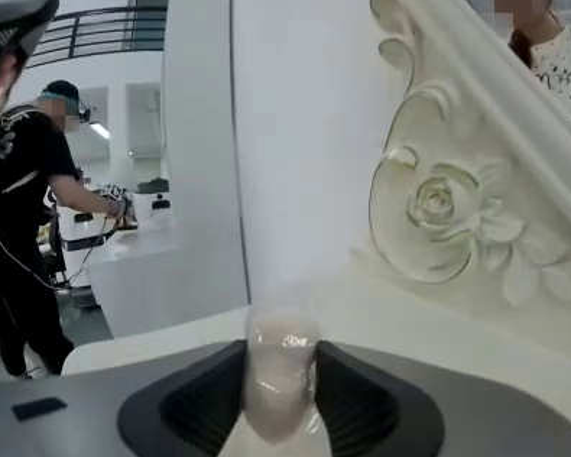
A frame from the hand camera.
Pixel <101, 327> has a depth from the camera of 140.5 centimeters.
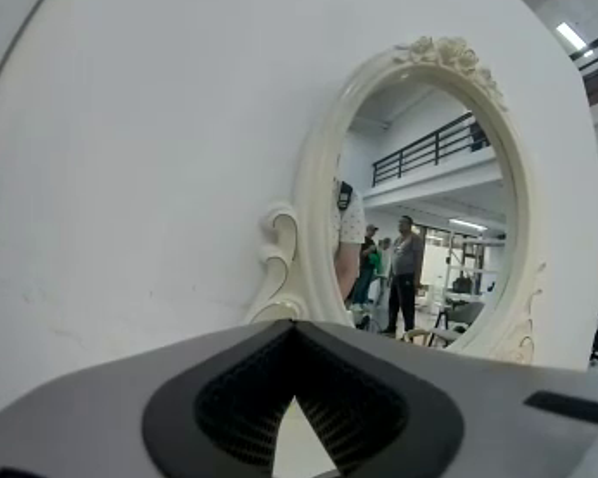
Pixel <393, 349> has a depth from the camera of 8.9 centimeters.
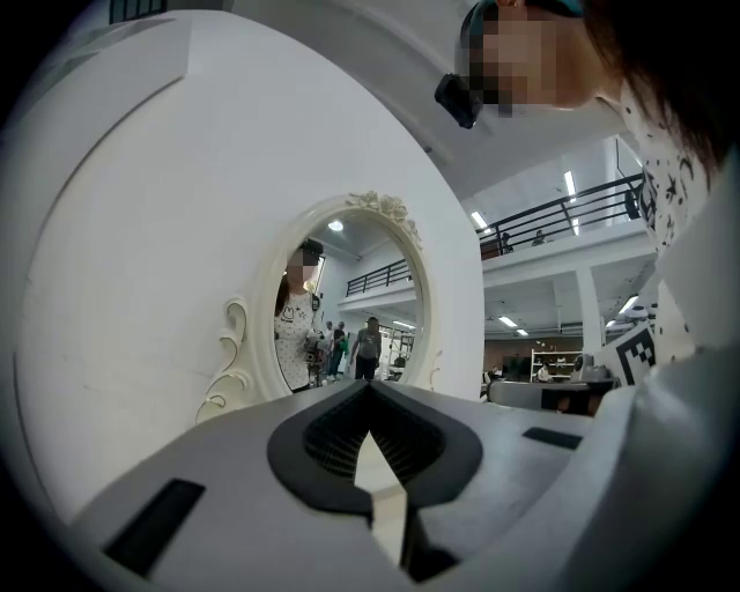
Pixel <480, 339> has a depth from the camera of 89.7 centimeters.
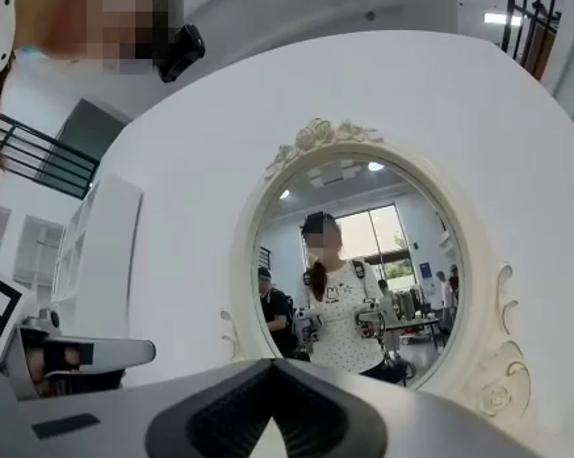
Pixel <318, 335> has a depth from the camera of 37.9 centimeters.
